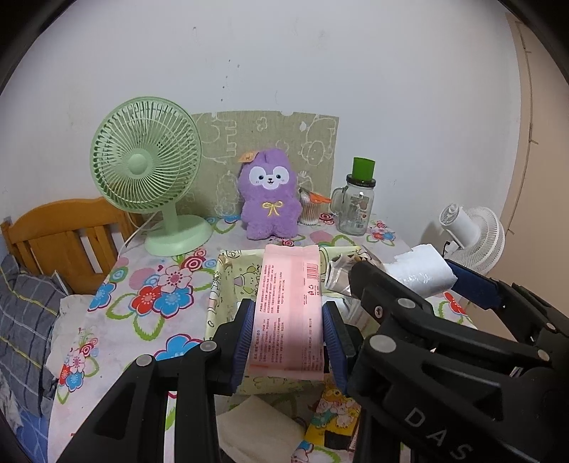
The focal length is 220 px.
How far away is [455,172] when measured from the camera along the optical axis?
631 mm

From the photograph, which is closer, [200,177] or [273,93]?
[273,93]

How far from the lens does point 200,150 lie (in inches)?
12.88

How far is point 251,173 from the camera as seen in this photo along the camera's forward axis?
0.475 m

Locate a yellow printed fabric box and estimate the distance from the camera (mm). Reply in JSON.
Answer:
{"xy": [228, 281], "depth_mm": 272}

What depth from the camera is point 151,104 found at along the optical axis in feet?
0.788

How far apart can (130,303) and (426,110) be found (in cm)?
92.3

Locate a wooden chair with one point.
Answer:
(68, 235)

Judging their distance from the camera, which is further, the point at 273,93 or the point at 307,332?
the point at 273,93

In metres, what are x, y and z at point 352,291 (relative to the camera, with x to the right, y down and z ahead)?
(0.036, 0.023, 0.116)

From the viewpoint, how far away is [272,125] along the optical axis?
19.20 inches

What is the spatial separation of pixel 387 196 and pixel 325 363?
672mm

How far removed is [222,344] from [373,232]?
543mm

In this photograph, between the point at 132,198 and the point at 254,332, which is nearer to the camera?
the point at 254,332

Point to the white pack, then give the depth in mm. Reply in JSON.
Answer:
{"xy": [423, 272], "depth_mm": 119}

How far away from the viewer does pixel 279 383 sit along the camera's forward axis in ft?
0.584

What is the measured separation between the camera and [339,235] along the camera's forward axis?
524mm

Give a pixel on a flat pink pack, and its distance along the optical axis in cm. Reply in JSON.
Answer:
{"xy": [290, 306], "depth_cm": 11.7}

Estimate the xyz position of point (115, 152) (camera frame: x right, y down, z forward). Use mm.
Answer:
(-282, -159, 251)

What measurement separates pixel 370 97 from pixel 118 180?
631 mm

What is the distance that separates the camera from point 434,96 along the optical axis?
1.520ft
